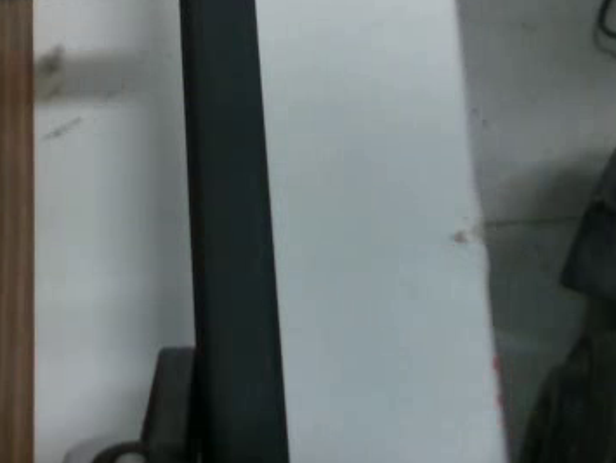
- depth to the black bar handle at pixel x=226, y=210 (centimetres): 18
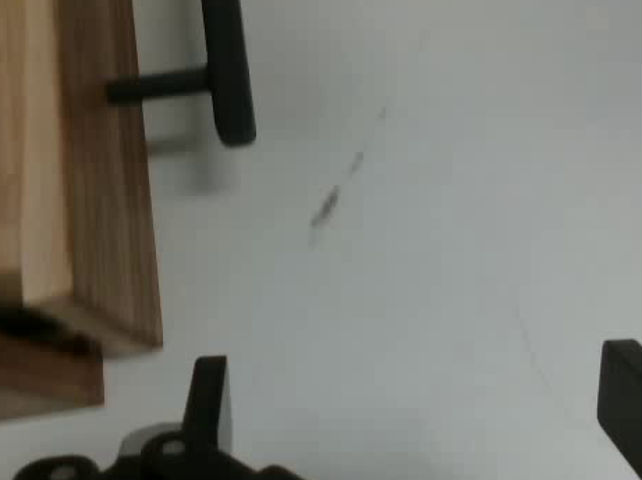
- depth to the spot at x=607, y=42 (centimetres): 38
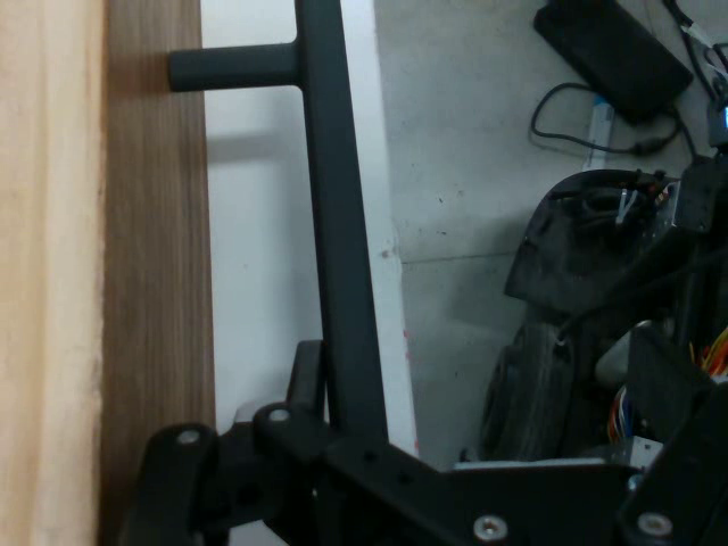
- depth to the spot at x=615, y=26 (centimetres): 91
